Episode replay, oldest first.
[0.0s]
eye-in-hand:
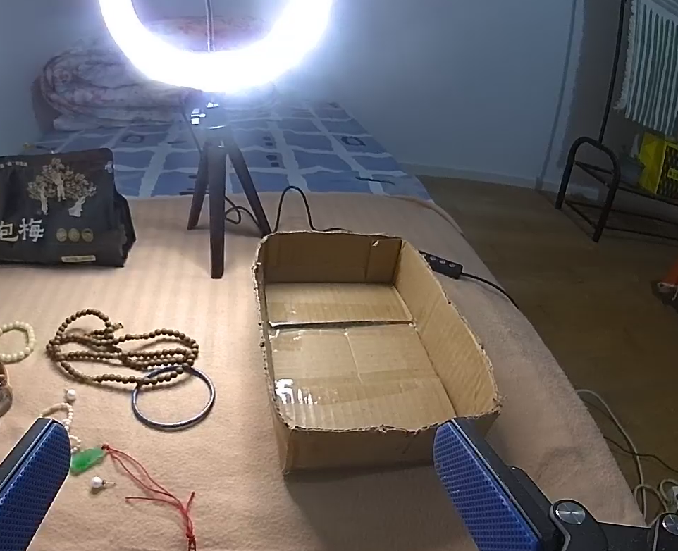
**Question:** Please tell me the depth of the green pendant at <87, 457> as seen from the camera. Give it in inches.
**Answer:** The green pendant at <87, 457> has a depth from the camera of 10.4 inches.

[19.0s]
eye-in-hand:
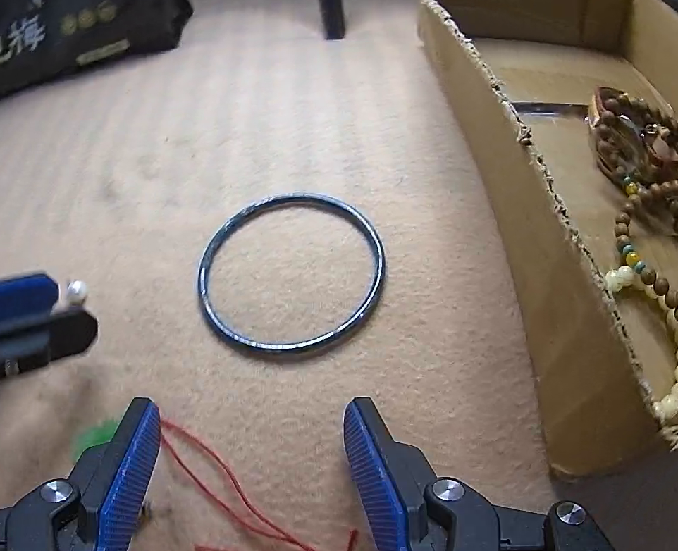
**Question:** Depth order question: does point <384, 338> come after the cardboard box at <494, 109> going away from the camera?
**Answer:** Yes.

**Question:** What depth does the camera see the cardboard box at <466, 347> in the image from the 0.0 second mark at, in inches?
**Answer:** From the lens, the cardboard box at <466, 347> in the image from the 0.0 second mark is about 14.2 inches away.

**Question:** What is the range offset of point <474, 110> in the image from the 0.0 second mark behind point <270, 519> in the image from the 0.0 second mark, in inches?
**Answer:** The distance from the camera to point <474, 110> in the image from the 0.0 second mark minus the distance to point <270, 519> in the image from the 0.0 second mark comes out to 61.5 inches.

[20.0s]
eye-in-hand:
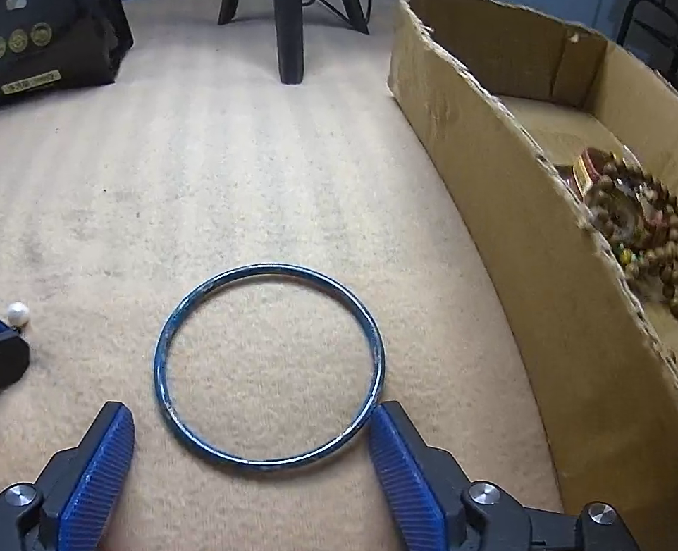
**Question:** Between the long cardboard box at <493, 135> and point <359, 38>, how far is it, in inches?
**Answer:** Point <359, 38> and the long cardboard box at <493, 135> sit about 9.0 inches from each other.

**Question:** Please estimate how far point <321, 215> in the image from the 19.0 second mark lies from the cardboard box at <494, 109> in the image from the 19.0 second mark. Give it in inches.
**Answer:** As the crow flies, point <321, 215> in the image from the 19.0 second mark to the cardboard box at <494, 109> in the image from the 19.0 second mark is 3.2 inches.

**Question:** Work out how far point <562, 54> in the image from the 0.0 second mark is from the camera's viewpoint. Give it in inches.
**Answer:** Looking through the camera, point <562, 54> in the image from the 0.0 second mark is about 67.5 inches away.

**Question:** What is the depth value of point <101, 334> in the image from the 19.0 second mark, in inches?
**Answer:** From the lens, point <101, 334> in the image from the 19.0 second mark is about 6.0 inches away.

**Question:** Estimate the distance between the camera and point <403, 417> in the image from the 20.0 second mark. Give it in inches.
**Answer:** From the look of it, point <403, 417> in the image from the 20.0 second mark is 4.2 inches from the camera.

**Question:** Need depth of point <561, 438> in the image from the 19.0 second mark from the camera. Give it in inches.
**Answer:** From the lens, point <561, 438> in the image from the 19.0 second mark is about 4.3 inches away.

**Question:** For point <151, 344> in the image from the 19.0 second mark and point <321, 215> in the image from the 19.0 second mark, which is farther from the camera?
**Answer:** Between point <151, 344> in the image from the 19.0 second mark and point <321, 215> in the image from the 19.0 second mark, the object deeper in the scene is point <321, 215> in the image from the 19.0 second mark.

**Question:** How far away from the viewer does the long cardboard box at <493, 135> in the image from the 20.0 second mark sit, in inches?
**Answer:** The long cardboard box at <493, 135> in the image from the 20.0 second mark sits 5.0 inches from the camera.

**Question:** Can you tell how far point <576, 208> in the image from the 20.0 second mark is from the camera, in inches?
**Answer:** The picture puts point <576, 208> in the image from the 20.0 second mark at a depth of 3.7 inches.

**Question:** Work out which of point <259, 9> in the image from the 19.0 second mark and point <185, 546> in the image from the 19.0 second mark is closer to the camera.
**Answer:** Between point <185, 546> in the image from the 19.0 second mark and point <259, 9> in the image from the 19.0 second mark, the nearer to the camera turns out to be point <185, 546> in the image from the 19.0 second mark.

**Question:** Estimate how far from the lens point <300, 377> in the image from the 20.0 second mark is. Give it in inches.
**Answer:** Relative to the camera, point <300, 377> in the image from the 20.0 second mark sits at a depth of 5.0 inches.

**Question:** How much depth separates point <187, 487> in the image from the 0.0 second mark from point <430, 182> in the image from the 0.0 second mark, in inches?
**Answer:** The front-to-back separation from point <187, 487> in the image from the 0.0 second mark back to point <430, 182> in the image from the 0.0 second mark is 63.5 inches.

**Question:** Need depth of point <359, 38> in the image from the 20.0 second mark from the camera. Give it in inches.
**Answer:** Point <359, 38> in the image from the 20.0 second mark sits 12.0 inches from the camera.

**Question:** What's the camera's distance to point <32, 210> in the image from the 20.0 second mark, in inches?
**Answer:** The distance from the camera to point <32, 210> in the image from the 20.0 second mark is 6.3 inches.

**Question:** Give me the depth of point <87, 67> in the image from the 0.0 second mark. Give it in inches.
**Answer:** From where the picture was taken, point <87, 67> in the image from the 0.0 second mark is about 38.2 inches away.

